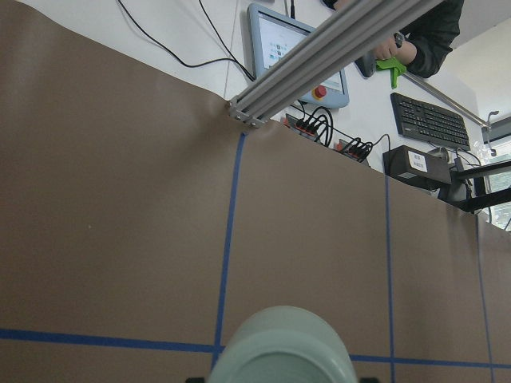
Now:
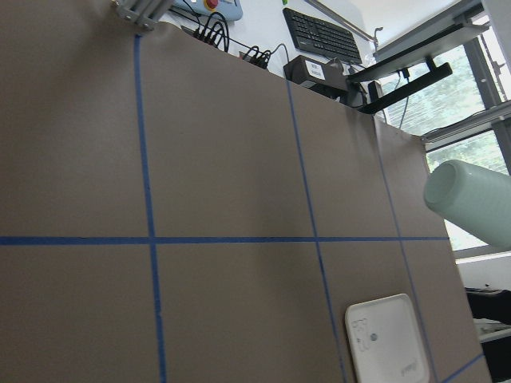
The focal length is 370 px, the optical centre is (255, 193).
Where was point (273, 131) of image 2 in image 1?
[363, 232]
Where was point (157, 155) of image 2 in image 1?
[241, 256]
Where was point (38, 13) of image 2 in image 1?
[160, 114]
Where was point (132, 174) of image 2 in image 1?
[214, 274]
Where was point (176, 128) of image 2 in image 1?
[264, 227]
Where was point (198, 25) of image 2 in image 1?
[303, 114]
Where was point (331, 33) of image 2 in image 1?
[440, 119]
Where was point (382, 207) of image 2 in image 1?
[474, 326]
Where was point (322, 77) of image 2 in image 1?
[425, 169]
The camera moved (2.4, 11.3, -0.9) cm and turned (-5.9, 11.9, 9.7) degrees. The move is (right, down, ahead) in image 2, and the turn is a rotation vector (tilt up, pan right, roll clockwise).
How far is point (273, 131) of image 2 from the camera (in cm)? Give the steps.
In image 1: (363, 232)
Lens distortion: small
Corrected for the turn = (363, 232) rotated by (5.9, -11.9, -9.7) degrees = (285, 181)
Disparity in y = 181 - 131 = 50 px
Pixels from centre = 181 - 193 = -12 px
Depth = (focal length * move down - pixels from centre * move ahead) / disparity = (370 * 11.3 - (-12) * (-0.9)) / 50 = (4181 - 10.8) / 50 = 4170.2 / 50 = 83.4 cm
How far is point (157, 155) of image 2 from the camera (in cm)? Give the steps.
In image 1: (241, 256)
Lens distortion: small
Corrected for the turn = (241, 256) rotated by (5.9, -11.9, -9.7) degrees = (171, 227)
Disparity in y = 227 - 155 = 72 px
Pixels from centre = 227 - 193 = 34 px
Depth = (focal length * move down - pixels from centre * move ahead) / disparity = (370 * 11.3 - 34 * (-0.9)) / 72 = (4181 - (-30.6)) / 72 = 4211.6 / 72 = 58.5 cm
